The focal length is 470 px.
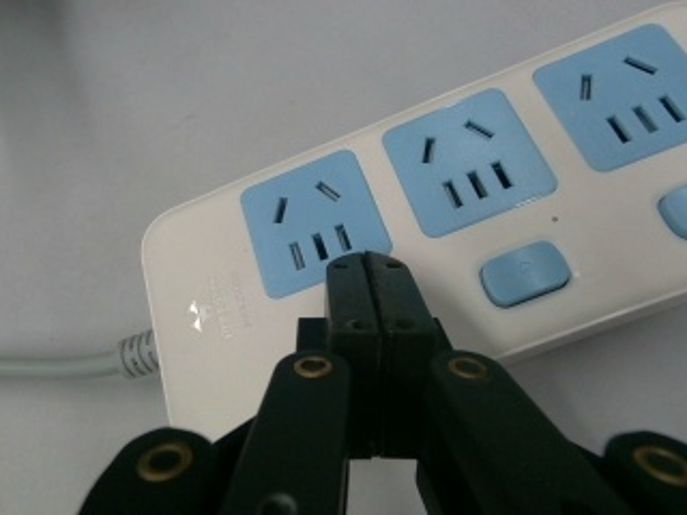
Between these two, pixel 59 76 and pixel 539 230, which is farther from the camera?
pixel 59 76

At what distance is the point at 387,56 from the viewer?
176 mm

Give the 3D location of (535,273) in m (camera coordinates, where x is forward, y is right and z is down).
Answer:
(0.108, 0.043, 0.004)

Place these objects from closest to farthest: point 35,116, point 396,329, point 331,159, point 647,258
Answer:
point 396,329 → point 647,258 → point 331,159 → point 35,116

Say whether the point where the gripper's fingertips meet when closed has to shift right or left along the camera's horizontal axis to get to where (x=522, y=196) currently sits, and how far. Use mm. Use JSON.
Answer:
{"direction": "right", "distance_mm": 41}

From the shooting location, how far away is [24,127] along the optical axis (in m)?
0.201

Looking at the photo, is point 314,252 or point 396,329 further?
point 314,252

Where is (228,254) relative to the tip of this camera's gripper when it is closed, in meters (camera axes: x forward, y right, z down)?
(0.011, -0.033, -0.007)

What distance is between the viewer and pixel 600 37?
127 mm

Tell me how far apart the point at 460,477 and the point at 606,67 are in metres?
0.111

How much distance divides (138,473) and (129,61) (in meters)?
0.202

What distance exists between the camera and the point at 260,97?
18.1 centimetres

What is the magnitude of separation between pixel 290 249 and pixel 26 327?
116 millimetres

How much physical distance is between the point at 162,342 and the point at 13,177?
0.132 metres

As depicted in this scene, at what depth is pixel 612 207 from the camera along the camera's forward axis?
11.1cm

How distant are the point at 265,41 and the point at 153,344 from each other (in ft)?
0.431

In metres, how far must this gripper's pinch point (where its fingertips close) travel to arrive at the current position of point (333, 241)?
0.013

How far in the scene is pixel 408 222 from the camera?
118 mm

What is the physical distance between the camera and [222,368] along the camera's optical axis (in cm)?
11.5

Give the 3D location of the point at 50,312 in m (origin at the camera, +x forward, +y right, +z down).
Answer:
(0.165, -0.108, 0.020)

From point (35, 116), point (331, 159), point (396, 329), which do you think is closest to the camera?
point (396, 329)

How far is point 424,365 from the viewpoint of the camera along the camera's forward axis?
0.243 ft

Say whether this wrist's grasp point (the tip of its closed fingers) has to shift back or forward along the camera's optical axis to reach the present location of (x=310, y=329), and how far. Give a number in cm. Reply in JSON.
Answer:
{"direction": "back", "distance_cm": 2.5}

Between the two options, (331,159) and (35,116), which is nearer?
(331,159)

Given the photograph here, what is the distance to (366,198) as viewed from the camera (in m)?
0.122

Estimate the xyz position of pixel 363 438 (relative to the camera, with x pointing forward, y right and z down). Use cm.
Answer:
(7.7, 0.3, 3.0)

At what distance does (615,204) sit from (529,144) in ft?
0.079
